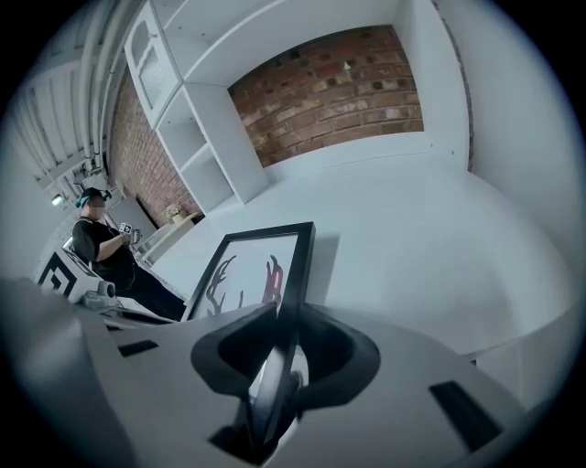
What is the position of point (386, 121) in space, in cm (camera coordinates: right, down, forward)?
(39.3, -46.7, 39.3)

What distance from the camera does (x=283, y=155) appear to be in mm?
635

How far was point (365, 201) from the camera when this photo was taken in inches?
9.14

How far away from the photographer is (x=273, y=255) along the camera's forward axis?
0.470 ft

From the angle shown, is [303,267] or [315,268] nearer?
[303,267]

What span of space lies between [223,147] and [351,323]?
0.582 metres

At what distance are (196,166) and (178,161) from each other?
96mm

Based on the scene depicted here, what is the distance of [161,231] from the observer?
1.157 metres

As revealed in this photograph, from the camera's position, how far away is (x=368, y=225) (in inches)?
7.22

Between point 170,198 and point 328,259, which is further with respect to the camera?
point 170,198

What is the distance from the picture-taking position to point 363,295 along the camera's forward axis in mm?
114

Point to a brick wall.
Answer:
[339,79]

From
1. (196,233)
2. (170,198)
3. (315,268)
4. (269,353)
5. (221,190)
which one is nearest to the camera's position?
(269,353)

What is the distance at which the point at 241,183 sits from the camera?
49.5 cm

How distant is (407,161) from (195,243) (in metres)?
0.718

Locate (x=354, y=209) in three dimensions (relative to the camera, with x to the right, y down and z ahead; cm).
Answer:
(11.3, -4.6, 22.5)

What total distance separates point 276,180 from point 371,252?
594mm

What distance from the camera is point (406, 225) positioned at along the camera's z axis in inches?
6.12
